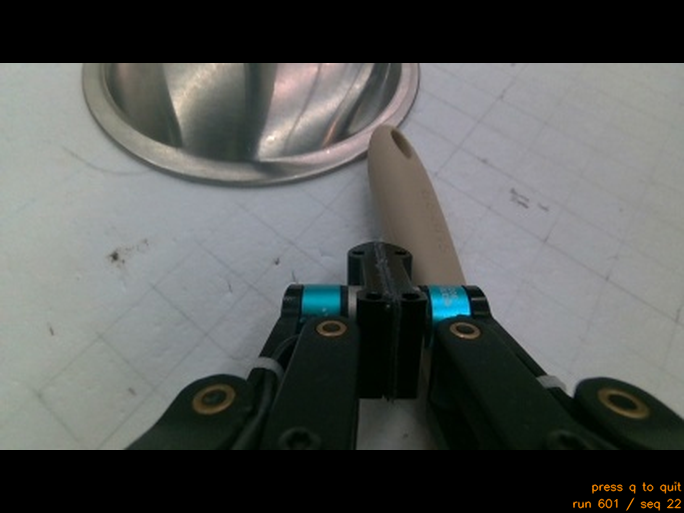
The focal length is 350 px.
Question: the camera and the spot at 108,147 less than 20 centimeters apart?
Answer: yes

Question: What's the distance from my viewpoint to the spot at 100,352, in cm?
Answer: 10 centimeters

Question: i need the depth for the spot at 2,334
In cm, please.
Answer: 10 centimeters

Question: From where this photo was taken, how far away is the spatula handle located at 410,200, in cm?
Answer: 10 centimeters

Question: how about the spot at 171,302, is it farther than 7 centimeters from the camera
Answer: yes

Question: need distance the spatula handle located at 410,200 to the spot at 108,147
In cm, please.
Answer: 12 centimeters

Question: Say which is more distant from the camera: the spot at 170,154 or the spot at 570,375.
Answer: the spot at 170,154

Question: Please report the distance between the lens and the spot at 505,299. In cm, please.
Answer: 12 centimeters

